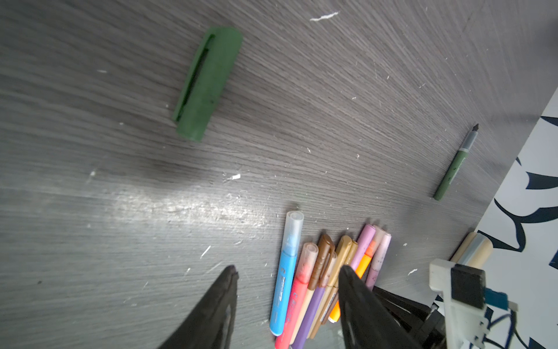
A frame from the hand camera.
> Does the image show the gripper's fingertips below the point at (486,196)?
Yes.
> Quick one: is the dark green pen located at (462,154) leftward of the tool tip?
No.
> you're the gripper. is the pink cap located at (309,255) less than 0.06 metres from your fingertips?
No.
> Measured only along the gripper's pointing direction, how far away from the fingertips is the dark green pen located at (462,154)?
It's 0.209 metres.
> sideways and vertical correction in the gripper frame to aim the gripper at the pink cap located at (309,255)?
You'd move 0.024 metres right and 0.067 metres down.
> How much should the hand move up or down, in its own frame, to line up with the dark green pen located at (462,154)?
Move the gripper 0.030 metres down.
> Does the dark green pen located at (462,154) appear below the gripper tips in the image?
No.
